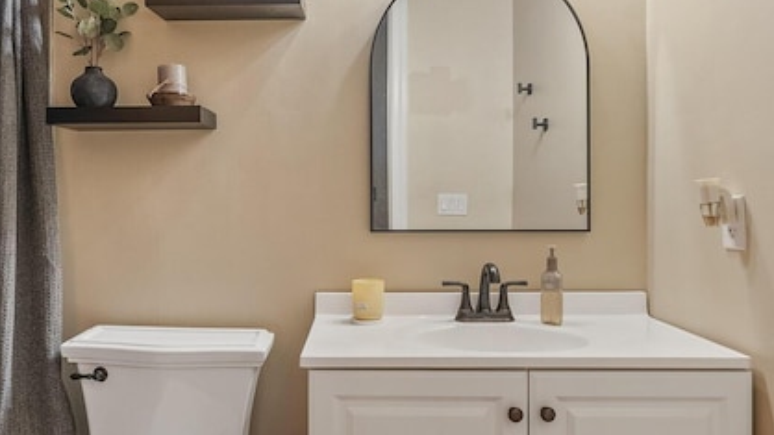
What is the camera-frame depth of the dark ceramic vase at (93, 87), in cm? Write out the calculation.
Edge pixels: (69, 87), (117, 87)
Physical size across the view ~ 13.5 cm
Size in the image = 117 - 69 = 48 px
Focal length ~ 610 px
Distance from the camera = focal length * physical size / size in the image = 610 * 13.5 / 48 = 171.6 cm
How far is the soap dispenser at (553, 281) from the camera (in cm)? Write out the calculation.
Edge pixels: (552, 247), (551, 325)
Physical size across the view ~ 22.0 cm
Size in the image = sqrt((552 - 551)**2 + (325 - 247)**2) = 78 px
Distance from the camera = focal length * physical size / size in the image = 610 * 22.0 / 78 = 172.1 cm
